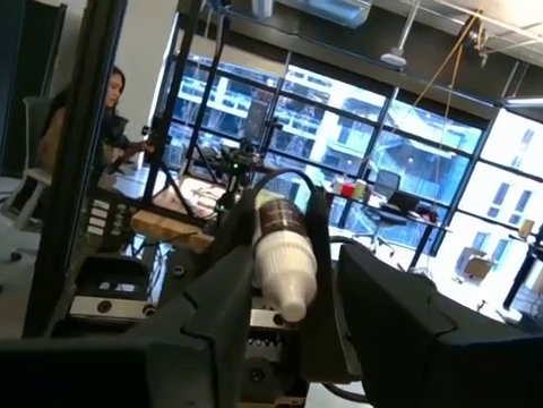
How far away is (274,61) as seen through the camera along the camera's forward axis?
4182 mm

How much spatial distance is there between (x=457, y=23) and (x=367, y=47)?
3.337ft

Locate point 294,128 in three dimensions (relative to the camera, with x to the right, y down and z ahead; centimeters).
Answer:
(27.1, -88.5, 433.0)

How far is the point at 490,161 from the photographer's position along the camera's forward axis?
4.401 m

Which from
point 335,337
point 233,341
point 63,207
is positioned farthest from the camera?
point 63,207

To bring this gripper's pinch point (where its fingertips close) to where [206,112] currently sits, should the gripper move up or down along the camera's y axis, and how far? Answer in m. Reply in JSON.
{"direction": "up", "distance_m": 1.063}

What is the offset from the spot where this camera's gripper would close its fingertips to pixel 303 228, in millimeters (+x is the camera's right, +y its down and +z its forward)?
(0, -11, 7)

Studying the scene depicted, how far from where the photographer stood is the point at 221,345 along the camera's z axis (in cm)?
6.5

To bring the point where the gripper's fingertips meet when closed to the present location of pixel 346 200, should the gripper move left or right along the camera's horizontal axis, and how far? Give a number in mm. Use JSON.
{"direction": "right", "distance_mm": 893}

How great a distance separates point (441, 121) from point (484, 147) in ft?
2.005

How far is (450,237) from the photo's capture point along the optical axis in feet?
14.906

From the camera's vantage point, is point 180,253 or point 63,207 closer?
point 180,253

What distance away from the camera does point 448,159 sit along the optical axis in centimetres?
443.0

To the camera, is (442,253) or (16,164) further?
(442,253)

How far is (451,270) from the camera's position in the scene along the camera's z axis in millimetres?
4605

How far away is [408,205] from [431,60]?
1.689 metres

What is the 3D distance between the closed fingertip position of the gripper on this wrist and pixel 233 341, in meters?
0.038

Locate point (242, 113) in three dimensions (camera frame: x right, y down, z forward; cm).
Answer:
(-33.3, -103.6, 423.5)

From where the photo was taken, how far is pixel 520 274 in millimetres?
3997

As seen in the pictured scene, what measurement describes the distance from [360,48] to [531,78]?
2027 millimetres

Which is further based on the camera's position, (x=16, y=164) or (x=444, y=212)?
(x=444, y=212)

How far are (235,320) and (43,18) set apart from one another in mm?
3979

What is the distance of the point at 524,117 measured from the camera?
4.309m

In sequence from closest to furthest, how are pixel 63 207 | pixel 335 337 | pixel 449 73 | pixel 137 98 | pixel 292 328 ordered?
pixel 335 337 → pixel 292 328 → pixel 63 207 → pixel 137 98 → pixel 449 73

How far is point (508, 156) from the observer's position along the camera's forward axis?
4.395 metres

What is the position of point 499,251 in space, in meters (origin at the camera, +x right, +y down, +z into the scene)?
(2.808, 0.578, 4.521)

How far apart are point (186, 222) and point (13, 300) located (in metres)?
1.273
